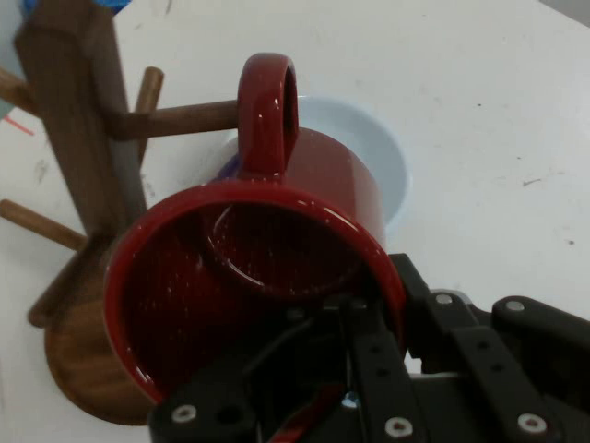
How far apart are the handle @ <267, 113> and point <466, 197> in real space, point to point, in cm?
Around 47.5 centimetres.

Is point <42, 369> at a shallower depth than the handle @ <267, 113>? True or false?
False.

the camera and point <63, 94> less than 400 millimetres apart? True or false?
True.

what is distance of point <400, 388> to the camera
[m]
Around 0.105 metres.

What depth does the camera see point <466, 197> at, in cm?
Around 59.1 centimetres.

